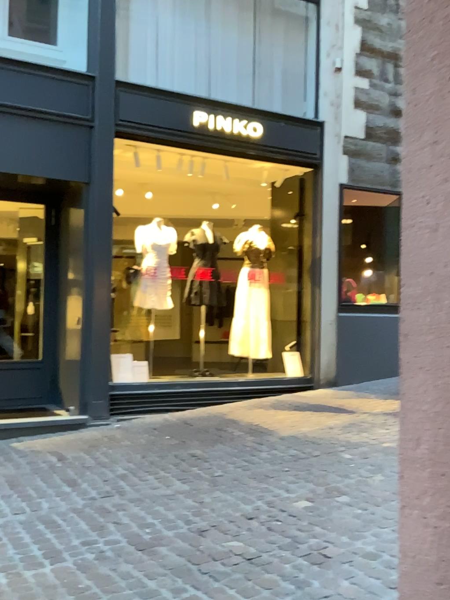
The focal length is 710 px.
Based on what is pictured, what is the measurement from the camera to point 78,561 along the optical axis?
326cm

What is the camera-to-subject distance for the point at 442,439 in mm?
1792

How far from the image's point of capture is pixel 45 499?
14.2 ft

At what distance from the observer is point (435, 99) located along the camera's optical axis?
1.84 m

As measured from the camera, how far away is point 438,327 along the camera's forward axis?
181cm

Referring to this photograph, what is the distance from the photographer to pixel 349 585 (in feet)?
9.21

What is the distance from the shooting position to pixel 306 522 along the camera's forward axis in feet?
11.7

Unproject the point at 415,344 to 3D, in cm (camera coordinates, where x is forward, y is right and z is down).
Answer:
(187, 51, 12)

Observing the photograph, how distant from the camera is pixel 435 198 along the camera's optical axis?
1.83 meters

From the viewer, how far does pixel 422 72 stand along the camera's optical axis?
1.87 metres

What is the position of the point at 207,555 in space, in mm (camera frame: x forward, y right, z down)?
(3228, -79, 1158)
